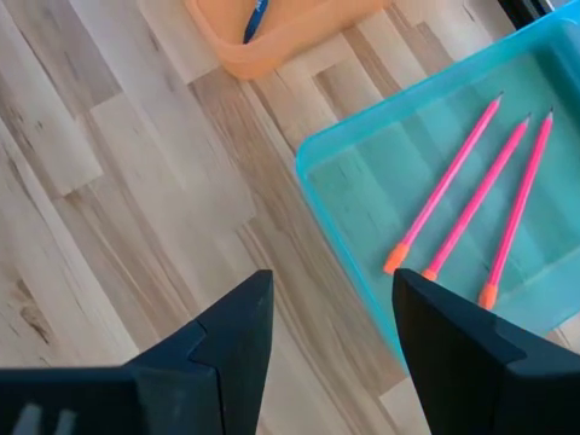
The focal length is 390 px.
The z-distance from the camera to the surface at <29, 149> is 30 cm.
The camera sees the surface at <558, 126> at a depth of 33 cm.
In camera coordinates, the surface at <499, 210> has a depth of 32 cm.
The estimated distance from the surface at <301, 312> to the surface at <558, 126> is 27 cm.
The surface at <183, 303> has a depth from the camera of 30 cm.
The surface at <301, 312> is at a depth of 30 cm.
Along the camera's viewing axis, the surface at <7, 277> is 29 cm out.
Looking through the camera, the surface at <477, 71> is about 32 cm away.
